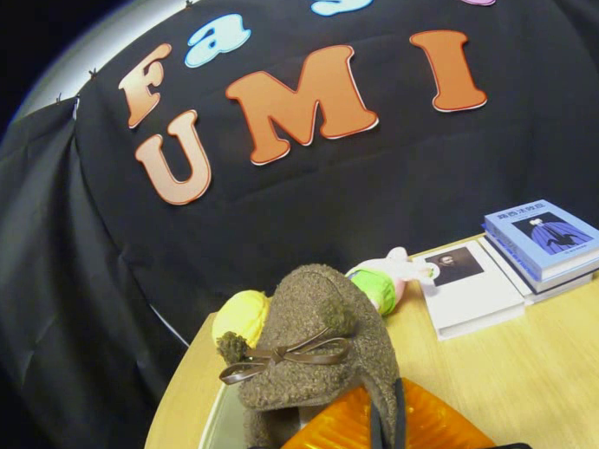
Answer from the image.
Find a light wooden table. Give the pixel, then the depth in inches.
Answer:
(589, 389), 5.7 inches
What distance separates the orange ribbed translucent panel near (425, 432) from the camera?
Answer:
roughly 2.6 inches
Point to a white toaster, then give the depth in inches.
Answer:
not in this picture
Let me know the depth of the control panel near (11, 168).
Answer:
can't see any control panel
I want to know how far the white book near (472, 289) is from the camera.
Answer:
roughly 16.5 inches
